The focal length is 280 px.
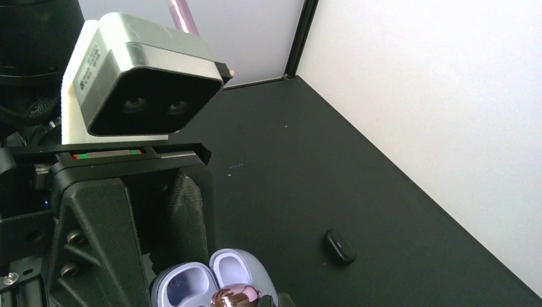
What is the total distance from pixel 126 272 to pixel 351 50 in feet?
2.532

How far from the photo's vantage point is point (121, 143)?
0.445 ft

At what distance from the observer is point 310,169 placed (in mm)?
636

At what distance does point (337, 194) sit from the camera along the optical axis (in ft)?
1.965

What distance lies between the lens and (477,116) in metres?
0.542

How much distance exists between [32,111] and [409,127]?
2.287ft

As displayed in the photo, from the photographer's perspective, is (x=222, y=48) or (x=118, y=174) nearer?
(x=118, y=174)

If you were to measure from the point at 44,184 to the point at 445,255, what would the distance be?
653 millimetres

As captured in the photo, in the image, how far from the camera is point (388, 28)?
2.114 feet

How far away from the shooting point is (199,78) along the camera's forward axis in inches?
3.97

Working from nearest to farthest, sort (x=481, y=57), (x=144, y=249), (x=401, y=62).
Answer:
(x=144, y=249) < (x=481, y=57) < (x=401, y=62)

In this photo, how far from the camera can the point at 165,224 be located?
0.490ft

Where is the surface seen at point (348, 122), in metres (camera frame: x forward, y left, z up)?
(0.800, -0.233, 0.092)

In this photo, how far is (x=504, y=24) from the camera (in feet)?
1.555

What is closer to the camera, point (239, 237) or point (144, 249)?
point (144, 249)

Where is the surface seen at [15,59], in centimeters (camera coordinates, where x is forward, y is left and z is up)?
(13.7, 12.7, 4.7)

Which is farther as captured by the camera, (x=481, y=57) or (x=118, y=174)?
(x=481, y=57)

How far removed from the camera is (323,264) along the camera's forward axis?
48.1 centimetres

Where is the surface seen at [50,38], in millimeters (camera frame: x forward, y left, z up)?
(140, 111, 59)

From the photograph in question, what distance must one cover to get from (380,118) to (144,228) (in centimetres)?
69.2

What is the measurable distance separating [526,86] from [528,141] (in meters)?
0.096

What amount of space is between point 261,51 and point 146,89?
0.800 meters

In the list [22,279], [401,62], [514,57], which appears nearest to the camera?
[22,279]
